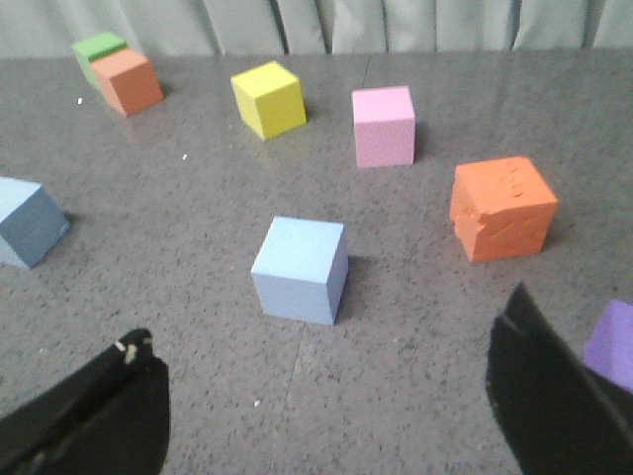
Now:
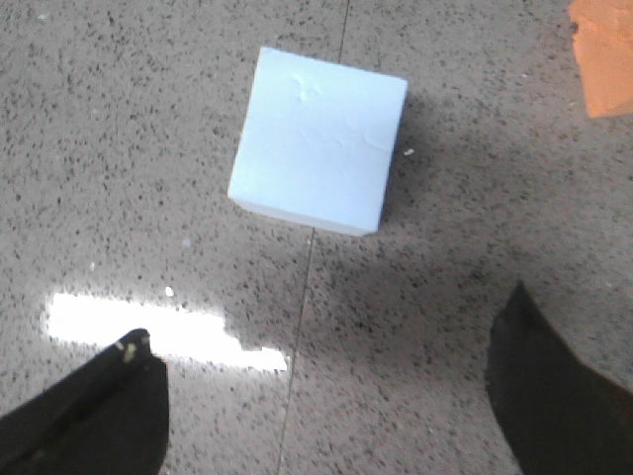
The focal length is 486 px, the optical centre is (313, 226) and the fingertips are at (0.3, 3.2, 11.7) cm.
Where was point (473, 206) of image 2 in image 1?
[404, 308]
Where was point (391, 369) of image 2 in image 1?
[352, 404]
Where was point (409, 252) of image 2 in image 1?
[365, 334]
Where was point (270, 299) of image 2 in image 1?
[274, 362]
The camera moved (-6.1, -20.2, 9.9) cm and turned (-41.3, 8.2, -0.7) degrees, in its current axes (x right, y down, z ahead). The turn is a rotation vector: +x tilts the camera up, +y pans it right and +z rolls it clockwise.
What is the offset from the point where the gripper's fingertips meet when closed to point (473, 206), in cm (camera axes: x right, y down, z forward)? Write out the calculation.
Same point in image 1: (404, 308)
Lens distortion: small
Without the rotation = (404, 308) rotated by (41.3, -8.2, 0.7) degrees = (340, -72)
Disparity in y = -72 - 206 = -278 px
Pixels from centre = -72 - 226 = -298 px
Depth = (focal length * move down - pixels from centre * move ahead) / disparity = (486 * (-20.2) - (-298) * 9.9) / (-278) = (-9817.2 - (-2950.2)) / (-278) = -6867 / (-278) = 24.7 cm
Right of the camera = (x - centre x) * depth / focal length = (473 - 313) * 24.7 / 486 = 8.1 cm
Down from the camera = (y - centre y) * depth / focal length = (206 - 226) * 24.7 / 486 = -1.0 cm
From the fingertips = (right, down, depth) - fingertips = (8.1, -1.0, 24.7) - (0.3, 3.2, 11.7) = (7.8, -4.2, 13.0) cm
Between the fingers? no
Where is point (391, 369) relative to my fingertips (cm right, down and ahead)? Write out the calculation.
Same point in image 1: (352, 404)
Lens distortion: small
Without the rotation = (352, 404) rotated by (41.3, -8.2, 0.7) degrees = (279, 37)
Disparity in y = 37 - 369 = -332 px
Pixels from centre = 37 - 226 = -189 px
Depth = (focal length * move down - pixels from centre * move ahead) / disparity = (486 * (-20.2) - (-189) * 9.9) / (-332) = (-9817.2 - (-1871.1)) / (-332) = -7946.1 / (-332) = 23.9 cm
Right of the camera = (x - centre x) * depth / focal length = (391 - 313) * 23.9 / 486 = 3.8 cm
Down from the camera = (y - centre y) * depth / focal length = (369 - 226) * 23.9 / 486 = 7.0 cm
From the fingertips = (right, down, depth) - fingertips = (3.8, 7.0, 23.9) - (0.3, 3.2, 11.7) = (3.5, 3.8, 12.2) cm
Between the fingers? no
